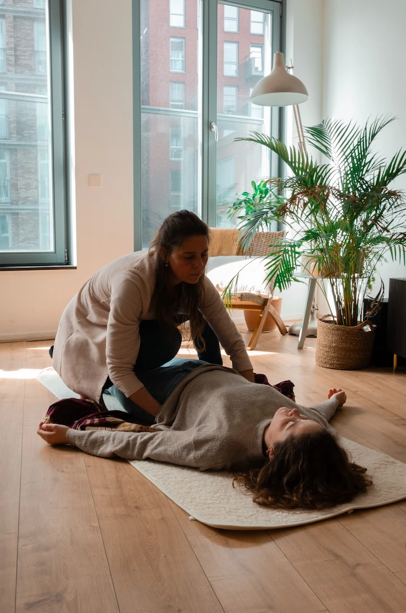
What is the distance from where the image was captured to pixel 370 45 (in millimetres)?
4090

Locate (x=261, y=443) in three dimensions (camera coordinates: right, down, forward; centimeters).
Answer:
(18, 41, 169)

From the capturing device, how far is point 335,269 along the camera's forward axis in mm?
3273

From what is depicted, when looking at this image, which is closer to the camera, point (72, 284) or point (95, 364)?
point (95, 364)

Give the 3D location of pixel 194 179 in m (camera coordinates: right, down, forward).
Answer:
(-0.07, -1.06, 4.67)

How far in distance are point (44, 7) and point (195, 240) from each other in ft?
9.97

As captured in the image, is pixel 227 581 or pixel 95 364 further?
pixel 95 364

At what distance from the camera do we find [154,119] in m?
4.46

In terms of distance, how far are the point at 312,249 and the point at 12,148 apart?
2.25 meters

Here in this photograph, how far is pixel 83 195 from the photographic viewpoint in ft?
13.3

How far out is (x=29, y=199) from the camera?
411 centimetres

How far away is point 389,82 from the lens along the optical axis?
12.8 ft

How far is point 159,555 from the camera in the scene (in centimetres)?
133

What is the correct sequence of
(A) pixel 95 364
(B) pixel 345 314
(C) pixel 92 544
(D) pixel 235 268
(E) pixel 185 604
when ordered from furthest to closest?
(D) pixel 235 268 → (B) pixel 345 314 → (A) pixel 95 364 → (C) pixel 92 544 → (E) pixel 185 604

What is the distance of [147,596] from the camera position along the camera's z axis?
3.85 ft

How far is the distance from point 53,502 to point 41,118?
322 cm

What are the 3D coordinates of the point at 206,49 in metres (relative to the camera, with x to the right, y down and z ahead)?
(0.03, -2.07, 4.54)

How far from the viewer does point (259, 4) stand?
4.77m

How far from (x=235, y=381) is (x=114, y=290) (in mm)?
545

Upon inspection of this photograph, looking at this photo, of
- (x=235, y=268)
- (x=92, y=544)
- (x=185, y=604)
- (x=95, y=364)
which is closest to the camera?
(x=185, y=604)

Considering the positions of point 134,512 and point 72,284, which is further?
point 72,284

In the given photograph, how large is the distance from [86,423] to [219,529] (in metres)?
0.74

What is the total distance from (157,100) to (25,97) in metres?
1.02
